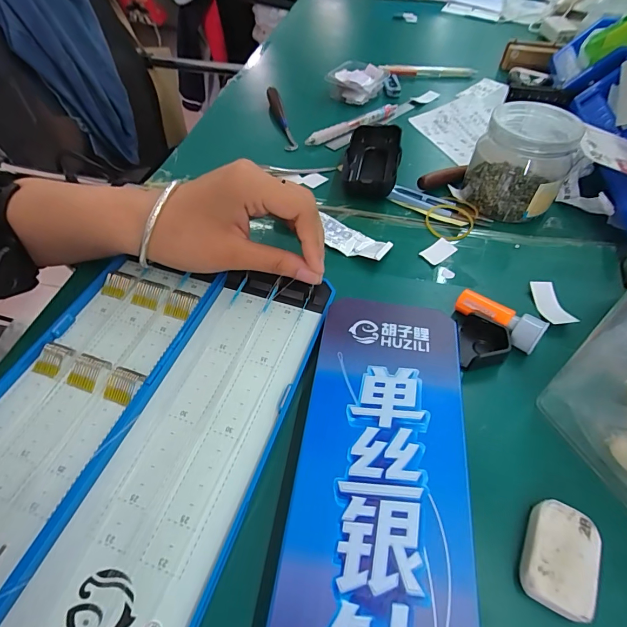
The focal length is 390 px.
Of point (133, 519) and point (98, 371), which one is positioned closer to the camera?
point (133, 519)

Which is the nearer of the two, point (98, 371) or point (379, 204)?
point (98, 371)

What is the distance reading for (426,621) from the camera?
159 millimetres

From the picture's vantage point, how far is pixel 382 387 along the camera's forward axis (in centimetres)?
22.7

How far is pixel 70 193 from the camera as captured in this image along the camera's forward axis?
0.279 metres

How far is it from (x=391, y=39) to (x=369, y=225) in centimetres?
67.2

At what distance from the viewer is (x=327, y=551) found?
17.5 centimetres

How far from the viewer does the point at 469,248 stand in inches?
13.33

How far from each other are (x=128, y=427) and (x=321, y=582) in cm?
13.8

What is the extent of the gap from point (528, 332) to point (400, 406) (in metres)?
0.111

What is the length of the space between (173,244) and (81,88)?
70.1cm

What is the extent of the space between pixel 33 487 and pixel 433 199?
0.377 m

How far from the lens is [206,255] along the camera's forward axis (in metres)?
0.264

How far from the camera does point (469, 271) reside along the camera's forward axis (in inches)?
12.81

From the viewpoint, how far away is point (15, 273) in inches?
10.66

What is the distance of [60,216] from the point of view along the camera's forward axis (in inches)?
10.85

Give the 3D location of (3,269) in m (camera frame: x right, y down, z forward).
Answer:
(-0.212, -0.030, 0.264)

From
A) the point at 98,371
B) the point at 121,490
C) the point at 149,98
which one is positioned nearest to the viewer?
the point at 121,490

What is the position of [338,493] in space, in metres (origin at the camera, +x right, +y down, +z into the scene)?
(0.012, 0.089, 0.191)

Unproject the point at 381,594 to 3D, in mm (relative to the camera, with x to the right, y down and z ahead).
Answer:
(29, 120, 165)

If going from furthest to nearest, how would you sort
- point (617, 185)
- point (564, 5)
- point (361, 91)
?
point (564, 5) > point (361, 91) > point (617, 185)

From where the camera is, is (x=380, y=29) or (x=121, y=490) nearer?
(x=121, y=490)

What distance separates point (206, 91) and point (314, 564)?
5.687ft
